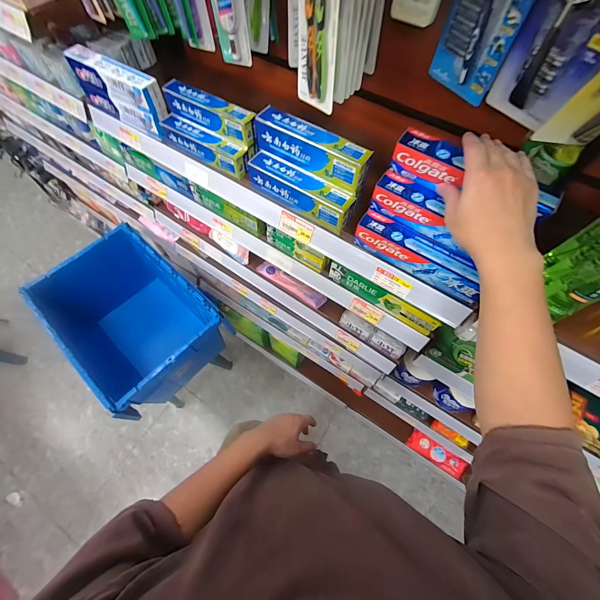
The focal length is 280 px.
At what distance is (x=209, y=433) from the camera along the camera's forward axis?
1.631 m

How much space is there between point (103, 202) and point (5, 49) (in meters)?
0.619

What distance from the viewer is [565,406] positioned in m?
0.292

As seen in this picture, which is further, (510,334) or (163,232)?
(163,232)

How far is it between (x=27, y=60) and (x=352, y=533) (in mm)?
1152

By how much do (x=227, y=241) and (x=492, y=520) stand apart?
77.6cm

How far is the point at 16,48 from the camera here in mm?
651

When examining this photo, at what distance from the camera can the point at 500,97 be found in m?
0.382

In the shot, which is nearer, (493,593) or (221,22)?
(493,593)

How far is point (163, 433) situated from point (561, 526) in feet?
5.806

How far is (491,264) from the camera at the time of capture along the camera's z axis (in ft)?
0.994

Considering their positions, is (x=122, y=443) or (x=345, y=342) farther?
(x=122, y=443)

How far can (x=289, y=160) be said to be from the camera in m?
0.475

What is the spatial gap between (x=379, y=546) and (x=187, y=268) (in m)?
1.263

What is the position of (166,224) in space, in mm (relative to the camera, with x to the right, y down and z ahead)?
(-464, -262, 973)

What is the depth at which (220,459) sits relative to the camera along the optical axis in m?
0.495

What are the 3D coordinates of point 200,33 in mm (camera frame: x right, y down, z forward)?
(-171, -458, 482)

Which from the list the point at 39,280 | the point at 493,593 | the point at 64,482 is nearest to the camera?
the point at 493,593

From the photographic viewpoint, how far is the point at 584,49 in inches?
11.49

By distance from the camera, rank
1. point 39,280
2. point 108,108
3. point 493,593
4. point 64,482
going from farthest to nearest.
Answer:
1. point 64,482
2. point 39,280
3. point 108,108
4. point 493,593

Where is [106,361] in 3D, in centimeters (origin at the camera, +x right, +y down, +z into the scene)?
(-94.2, 29.9, 137.3)

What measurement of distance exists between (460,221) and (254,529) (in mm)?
448

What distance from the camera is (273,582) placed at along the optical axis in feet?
0.893
